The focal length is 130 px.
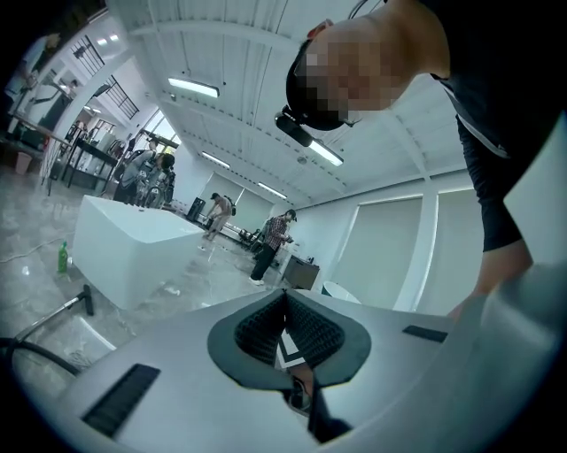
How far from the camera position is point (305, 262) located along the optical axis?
301.7cm

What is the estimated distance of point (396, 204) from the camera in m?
2.06

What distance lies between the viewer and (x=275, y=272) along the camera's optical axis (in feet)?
13.18

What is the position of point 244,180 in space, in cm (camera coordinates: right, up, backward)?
(-152.0, 175.1, -500.0)

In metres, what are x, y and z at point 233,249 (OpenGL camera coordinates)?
(-1.691, -0.797, -4.311)

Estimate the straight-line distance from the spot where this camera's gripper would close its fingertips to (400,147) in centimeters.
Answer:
248.9

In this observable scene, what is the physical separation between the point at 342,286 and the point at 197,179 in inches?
241.26

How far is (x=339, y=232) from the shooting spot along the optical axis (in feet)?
10.16

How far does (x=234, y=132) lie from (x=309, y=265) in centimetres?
378.0

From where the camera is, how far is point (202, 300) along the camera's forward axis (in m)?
1.20

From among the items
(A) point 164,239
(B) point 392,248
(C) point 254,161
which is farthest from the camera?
(C) point 254,161

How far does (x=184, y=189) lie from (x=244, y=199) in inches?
102.75

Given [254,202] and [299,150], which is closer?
[299,150]

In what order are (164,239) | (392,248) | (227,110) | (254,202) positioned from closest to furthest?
(164,239) → (392,248) → (227,110) → (254,202)

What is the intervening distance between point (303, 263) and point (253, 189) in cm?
353.0

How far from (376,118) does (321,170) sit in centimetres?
170.0

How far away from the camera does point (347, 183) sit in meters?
3.02

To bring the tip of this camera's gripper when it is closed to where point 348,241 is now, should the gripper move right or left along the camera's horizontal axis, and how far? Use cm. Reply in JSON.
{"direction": "right", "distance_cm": 144.0}

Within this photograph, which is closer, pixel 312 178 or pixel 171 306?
pixel 171 306

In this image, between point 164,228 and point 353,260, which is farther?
point 353,260

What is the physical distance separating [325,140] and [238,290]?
9.517 feet

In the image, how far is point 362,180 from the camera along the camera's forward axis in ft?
8.62

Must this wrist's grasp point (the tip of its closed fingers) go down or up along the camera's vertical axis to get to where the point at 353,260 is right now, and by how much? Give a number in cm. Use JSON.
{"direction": "down", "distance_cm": 65.5}

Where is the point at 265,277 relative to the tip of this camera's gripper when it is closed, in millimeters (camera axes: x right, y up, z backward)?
(-456, -1214, -3009)

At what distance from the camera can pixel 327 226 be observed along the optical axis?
362.0 cm

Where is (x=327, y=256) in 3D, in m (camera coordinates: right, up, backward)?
(1.048, -0.742, -3.097)

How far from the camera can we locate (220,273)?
81.51 inches
